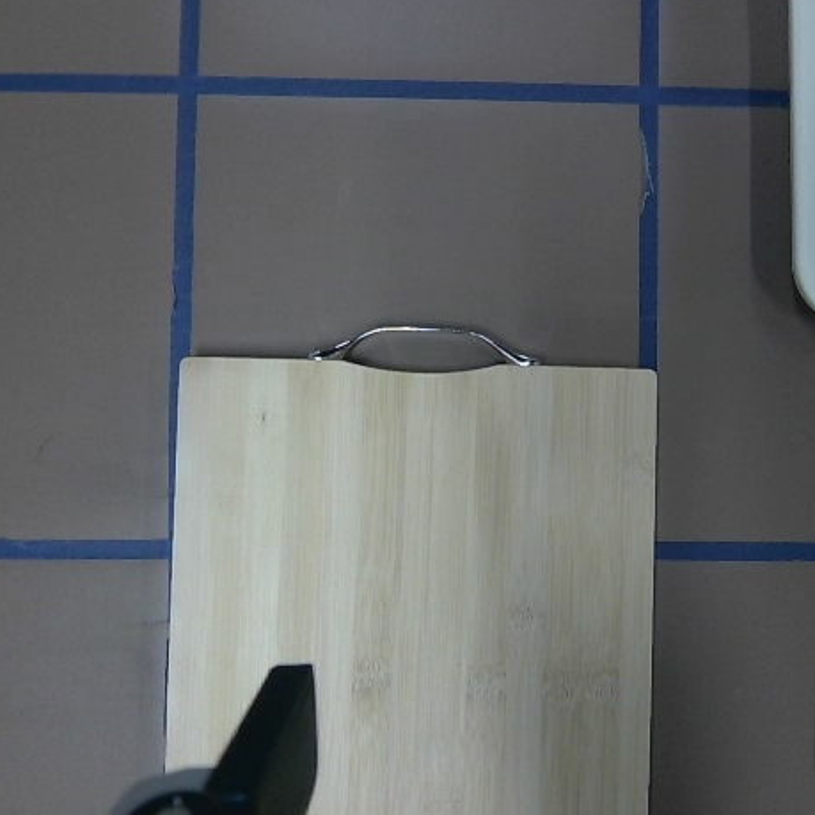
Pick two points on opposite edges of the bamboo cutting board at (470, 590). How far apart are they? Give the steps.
Actual span ≈ 24.1 cm
Edges: (172, 584), (649, 595)
Span in the image = √((649 − 172)² + (595 − 584)²) = 477 px
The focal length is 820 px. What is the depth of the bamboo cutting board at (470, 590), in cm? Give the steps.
Distance = focal length × actual span ÷ span in the image = 820 × 24.1 ÷ 477 = 41.4 cm
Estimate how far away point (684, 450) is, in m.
0.431
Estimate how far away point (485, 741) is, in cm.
41.5
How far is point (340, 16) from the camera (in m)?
0.434
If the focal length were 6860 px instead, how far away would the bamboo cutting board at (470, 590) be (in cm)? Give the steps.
Distance = focal length × actual span ÷ span in the image = 6860 × 24.1 ÷ 477 = 346.6 cm
